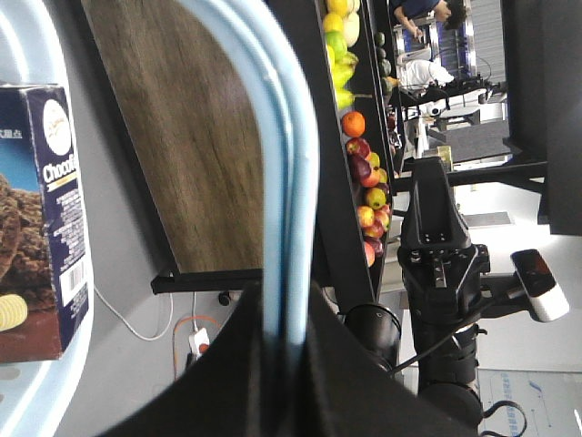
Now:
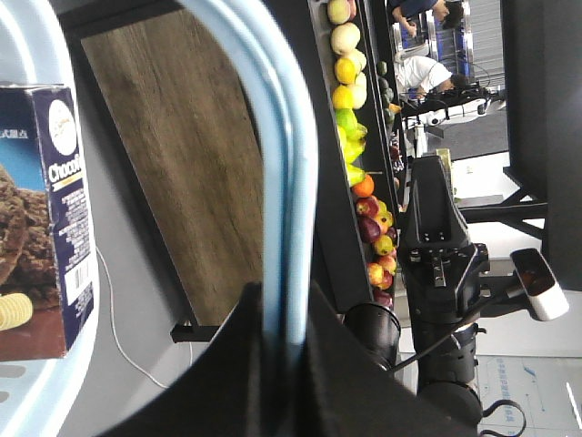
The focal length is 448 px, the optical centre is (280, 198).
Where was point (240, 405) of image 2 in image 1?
on the gripper
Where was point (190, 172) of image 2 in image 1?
[171, 94]
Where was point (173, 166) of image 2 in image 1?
[154, 88]
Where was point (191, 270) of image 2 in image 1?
[172, 209]
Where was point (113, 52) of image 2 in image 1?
out of view
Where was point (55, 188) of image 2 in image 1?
moved
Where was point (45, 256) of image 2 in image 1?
moved
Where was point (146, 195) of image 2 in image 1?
[127, 123]
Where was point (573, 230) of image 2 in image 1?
[575, 171]
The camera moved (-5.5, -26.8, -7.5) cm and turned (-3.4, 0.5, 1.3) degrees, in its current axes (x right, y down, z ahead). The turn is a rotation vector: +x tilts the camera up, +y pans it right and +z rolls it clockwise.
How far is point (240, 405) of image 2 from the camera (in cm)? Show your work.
In image 1: it moves with the camera, so can't triangulate
Depth by eye ≈ 6.5 cm
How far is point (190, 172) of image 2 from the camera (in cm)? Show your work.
In image 1: (171, 94)
Lens distortion: small
Corrected for the turn = (171, 94) rotated by (3.4, -0.5, -1.3) degrees = (162, 68)
Disparity in y = 68 - 172 = -104 px
Pixels from centre = 68 - 198 = -130 px
Depth = (focal length · move down - pixels from centre · move ahead) / disparity = (448 · (-26.8) - (-130) · (-7.5)) / (-104) = (-12006.4 - 975) / (-104) = -12981.4 / (-104) = 124.8 cm
